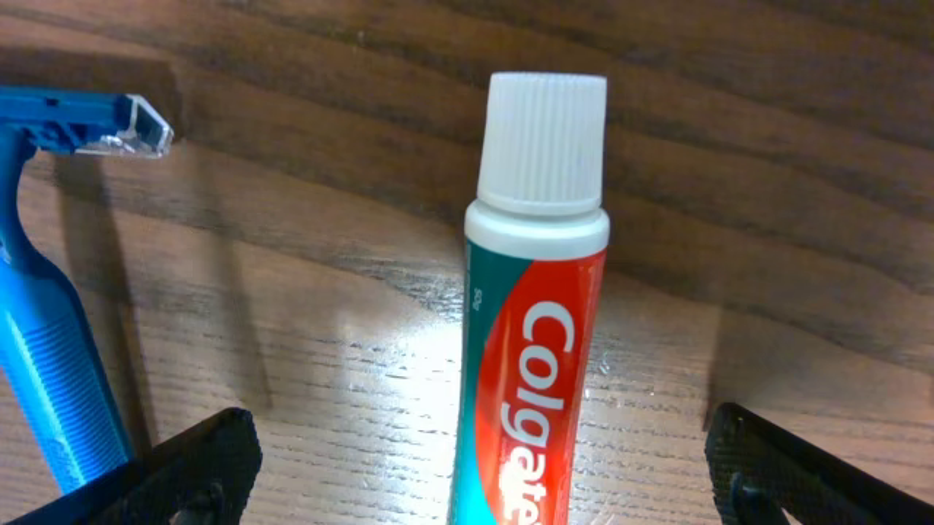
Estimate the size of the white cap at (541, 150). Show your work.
Actual size ≈ 1.8 cm
Endpoints: (538, 215), (545, 74)
Size in pixels = sqrt((545 - 538)^2 + (215 - 74)^2) = 141 px
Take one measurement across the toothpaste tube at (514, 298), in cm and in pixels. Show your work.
Actual size ≈ 1.9 cm
Endpoints: (466, 296), (596, 303)
Size in pixels = sqrt((596 - 466)^2 + (303 - 296)^2) = 130 px
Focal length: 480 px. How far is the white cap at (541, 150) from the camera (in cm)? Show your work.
Distance = focal length * actual size / size in pixels = 480 * 1.8 / 141 = 6.1 cm
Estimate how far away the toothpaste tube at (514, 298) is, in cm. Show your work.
Distance = focal length * actual size / size in pixels = 480 * 1.9 / 130 = 7.0 cm
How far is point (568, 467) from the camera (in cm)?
8.4
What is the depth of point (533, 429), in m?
0.07
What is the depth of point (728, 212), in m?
0.08
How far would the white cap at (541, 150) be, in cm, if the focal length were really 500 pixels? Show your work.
Distance = focal length * actual size / size in pixels = 500 * 1.8 / 141 = 6.4 cm
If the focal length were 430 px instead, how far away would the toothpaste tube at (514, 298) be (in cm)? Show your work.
Distance = focal length * actual size / size in pixels = 430 * 1.9 / 130 = 6.3 cm
